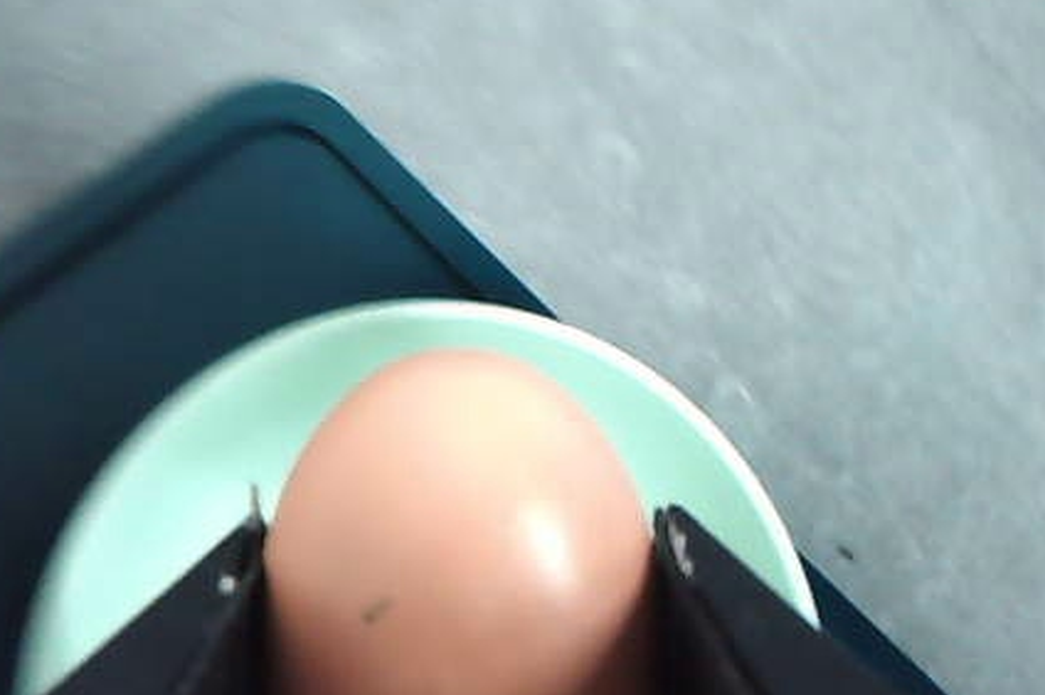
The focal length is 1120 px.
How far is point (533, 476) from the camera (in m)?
0.110
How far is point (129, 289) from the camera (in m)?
0.273
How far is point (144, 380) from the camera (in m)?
0.265
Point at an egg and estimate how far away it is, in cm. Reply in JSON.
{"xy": [464, 678], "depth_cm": 9.9}
